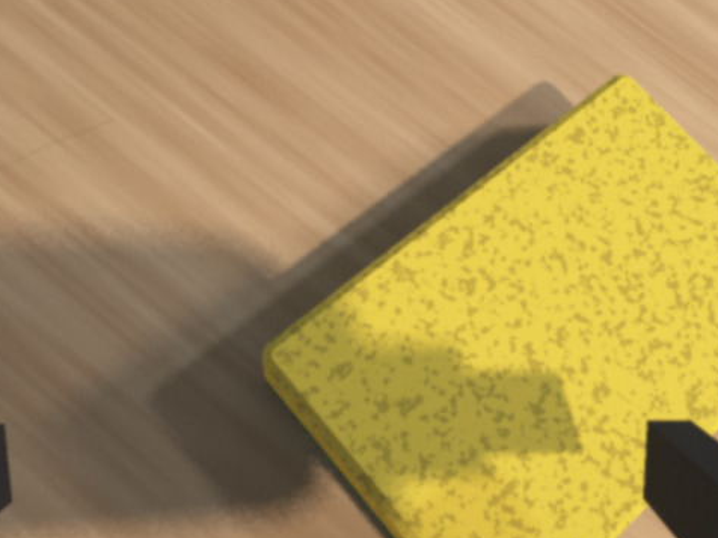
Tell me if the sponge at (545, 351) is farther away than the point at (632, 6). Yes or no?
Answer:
no
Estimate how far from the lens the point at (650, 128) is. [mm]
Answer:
162 mm
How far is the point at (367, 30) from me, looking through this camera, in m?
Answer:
0.19 m
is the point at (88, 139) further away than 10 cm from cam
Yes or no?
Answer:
yes
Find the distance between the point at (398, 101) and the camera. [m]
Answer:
0.19 m
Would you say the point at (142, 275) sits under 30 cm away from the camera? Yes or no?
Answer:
yes
